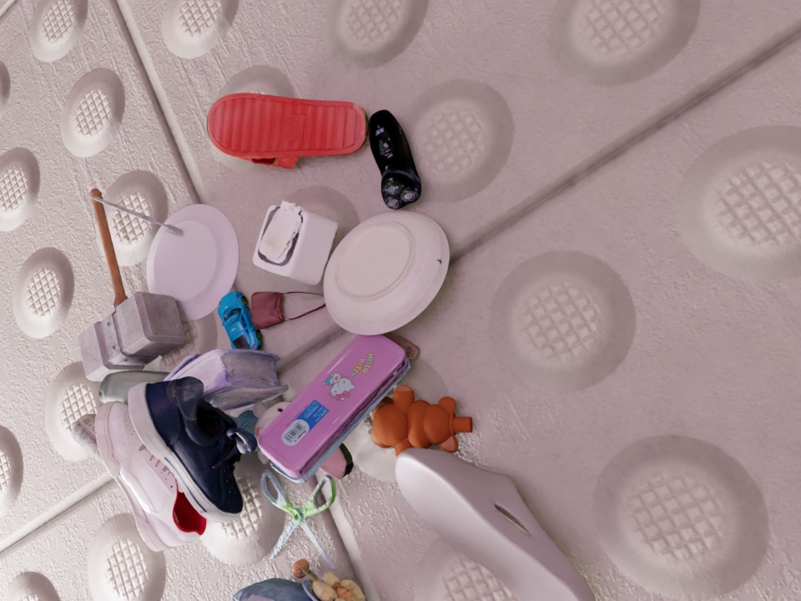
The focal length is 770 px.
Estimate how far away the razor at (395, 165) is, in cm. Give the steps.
Edge pixels: (377, 111), (407, 205)
True size parallel to the image plane ≈ 13.0 cm
Size in pixels = sqrt((407 - 377)^2 + (205 - 111)^2) = 99 px
Depth = focal length * true size / size in pixels = 770 * 13.0 / 99 = 101.1 cm
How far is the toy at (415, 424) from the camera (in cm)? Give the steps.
Edge pixels: (372, 421), (472, 421)
True size parallel to the image plane ≈ 12.4 cm
Size in pixels = 472 - 372 = 100 px
Depth = focal length * true size / size in pixels = 770 * 12.4 / 100 = 95.5 cm
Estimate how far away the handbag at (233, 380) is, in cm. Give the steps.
Edge pixels: (166, 380), (268, 352)
True size parallel to the image plane ≈ 14.6 cm
Size in pixels = sqrt((268 - 166)^2 + (380 - 352)^2) = 106 px
Depth = focal length * true size / size in pixels = 770 * 14.6 / 106 = 106.1 cm
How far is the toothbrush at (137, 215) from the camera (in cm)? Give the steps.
Edge pixels: (91, 195), (183, 233)
True size parallel to the image plane ≈ 14.9 cm
Size in pixels = sqrt((183 - 91)^2 + (233 - 195)^2) = 100 px
Depth = focal length * true size / size in pixels = 770 * 14.9 / 100 = 114.7 cm
